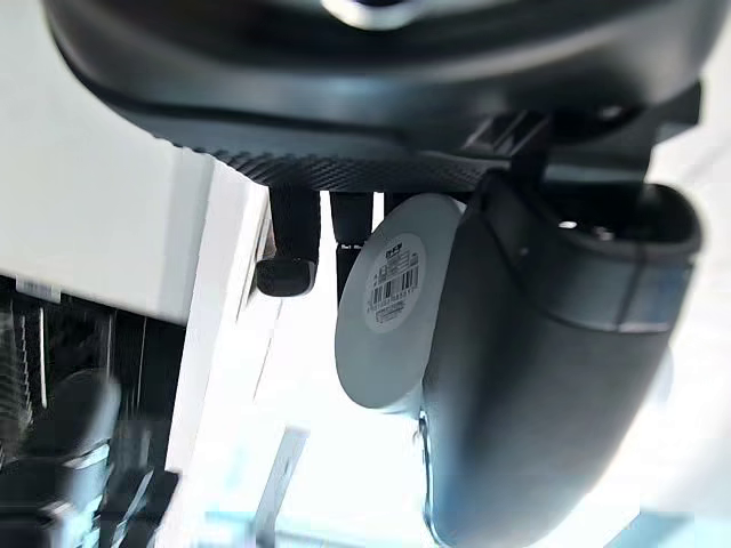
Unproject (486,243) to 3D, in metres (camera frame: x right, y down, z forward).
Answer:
(0.016, -0.007, 0.052)

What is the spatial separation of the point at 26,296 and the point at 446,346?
2.141ft

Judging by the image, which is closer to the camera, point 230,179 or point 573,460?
point 573,460

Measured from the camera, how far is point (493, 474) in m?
0.055

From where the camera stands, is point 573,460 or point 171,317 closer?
point 573,460

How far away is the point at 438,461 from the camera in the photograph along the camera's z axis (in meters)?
0.065

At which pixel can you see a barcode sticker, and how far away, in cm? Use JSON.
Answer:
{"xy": [393, 299], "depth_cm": 9.7}

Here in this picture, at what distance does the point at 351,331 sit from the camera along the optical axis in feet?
0.381

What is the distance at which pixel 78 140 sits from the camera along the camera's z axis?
0.386m

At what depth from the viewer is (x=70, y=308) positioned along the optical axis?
481 millimetres

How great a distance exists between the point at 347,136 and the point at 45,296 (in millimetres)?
629

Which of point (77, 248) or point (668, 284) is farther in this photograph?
point (77, 248)

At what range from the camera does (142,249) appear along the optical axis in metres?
0.441

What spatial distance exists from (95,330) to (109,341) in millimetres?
24

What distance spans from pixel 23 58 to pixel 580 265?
1.877ft

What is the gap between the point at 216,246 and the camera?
402 millimetres

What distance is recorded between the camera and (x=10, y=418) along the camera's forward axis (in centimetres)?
56.5

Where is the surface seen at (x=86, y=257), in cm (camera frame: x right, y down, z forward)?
(-39.1, -4.3, 44.5)
